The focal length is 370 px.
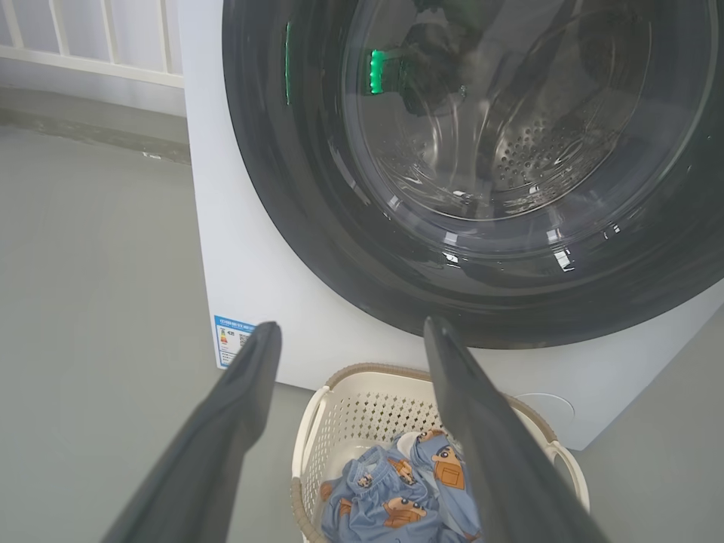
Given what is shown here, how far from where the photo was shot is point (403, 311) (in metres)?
0.412

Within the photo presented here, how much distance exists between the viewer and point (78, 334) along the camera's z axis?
62.8 centimetres

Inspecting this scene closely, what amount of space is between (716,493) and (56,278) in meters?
1.236

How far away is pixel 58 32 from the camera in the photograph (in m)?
1.187

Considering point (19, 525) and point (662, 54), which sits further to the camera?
point (19, 525)

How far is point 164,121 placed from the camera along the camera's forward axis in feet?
4.475

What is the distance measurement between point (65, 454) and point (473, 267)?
22.25 inches

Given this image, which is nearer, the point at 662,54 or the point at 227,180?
the point at 662,54

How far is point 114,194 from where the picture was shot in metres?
1.042

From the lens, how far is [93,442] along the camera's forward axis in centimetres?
48.4

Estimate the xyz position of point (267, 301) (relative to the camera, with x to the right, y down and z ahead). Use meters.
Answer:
(-0.122, 0.040, 0.484)

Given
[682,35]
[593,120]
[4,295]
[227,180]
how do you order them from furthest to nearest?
[4,295]
[227,180]
[593,120]
[682,35]

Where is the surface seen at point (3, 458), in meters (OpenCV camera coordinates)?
(-0.459, 0.238, 0.446)

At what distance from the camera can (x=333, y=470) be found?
1.557 ft

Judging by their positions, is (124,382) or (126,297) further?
(126,297)

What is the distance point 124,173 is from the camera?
3.818 feet

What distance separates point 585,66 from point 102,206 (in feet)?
3.587

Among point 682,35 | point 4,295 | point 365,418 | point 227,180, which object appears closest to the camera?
point 682,35

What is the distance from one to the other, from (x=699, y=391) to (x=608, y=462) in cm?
34.8

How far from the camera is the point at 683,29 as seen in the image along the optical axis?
271 mm

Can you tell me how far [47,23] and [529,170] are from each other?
1.596 m

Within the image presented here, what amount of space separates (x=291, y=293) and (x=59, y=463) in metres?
0.371

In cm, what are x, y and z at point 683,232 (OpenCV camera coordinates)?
(28.0, -3.4, 31.5)
